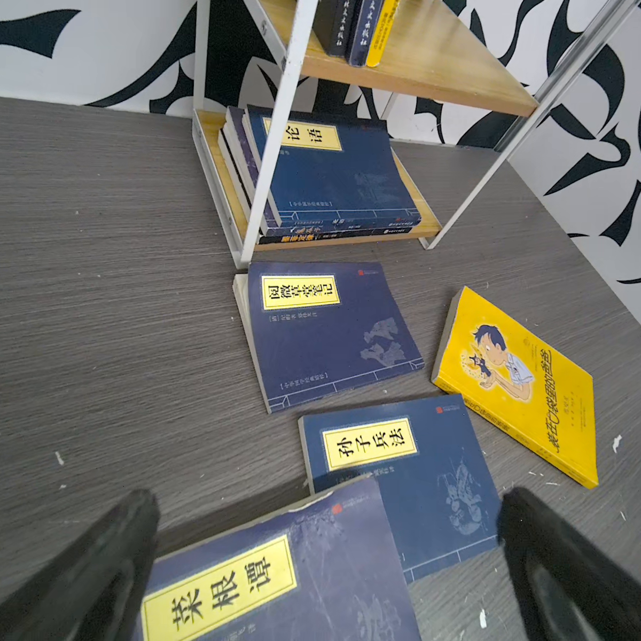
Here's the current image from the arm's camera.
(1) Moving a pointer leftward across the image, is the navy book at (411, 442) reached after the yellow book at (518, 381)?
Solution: yes
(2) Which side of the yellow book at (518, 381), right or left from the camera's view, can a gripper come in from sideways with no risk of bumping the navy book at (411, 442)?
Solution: right
